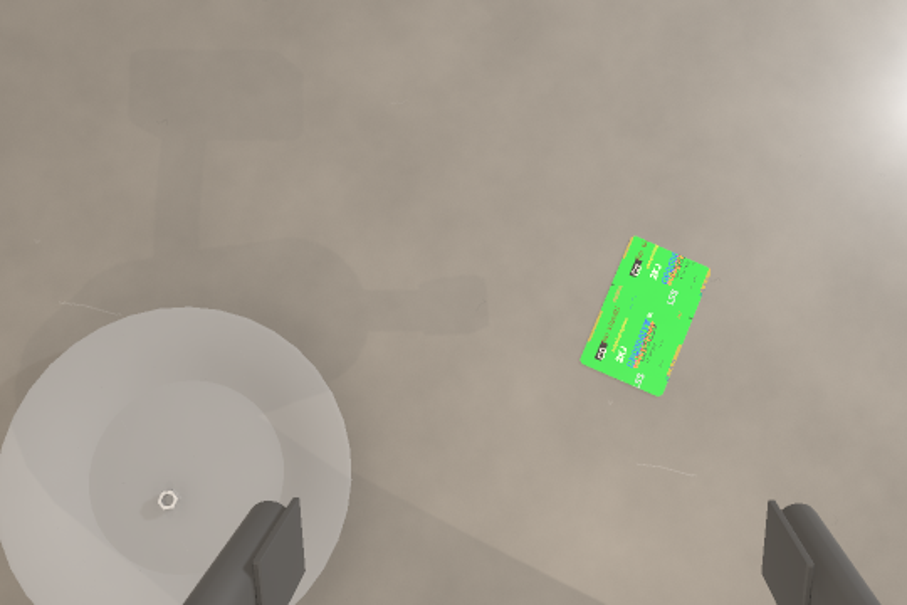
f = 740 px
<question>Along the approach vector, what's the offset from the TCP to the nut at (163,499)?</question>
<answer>Roughly 0.249 m.</answer>
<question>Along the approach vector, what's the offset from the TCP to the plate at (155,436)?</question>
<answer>Roughly 0.263 m.</answer>
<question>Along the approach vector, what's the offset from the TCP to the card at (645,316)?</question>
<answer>Roughly 0.308 m.</answer>
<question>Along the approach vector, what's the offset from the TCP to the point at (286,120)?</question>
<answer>Roughly 0.343 m.</answer>
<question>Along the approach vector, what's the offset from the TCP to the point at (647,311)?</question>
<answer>Roughly 0.310 m.</answer>
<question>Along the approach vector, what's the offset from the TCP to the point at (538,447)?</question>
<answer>Roughly 0.276 m.</answer>
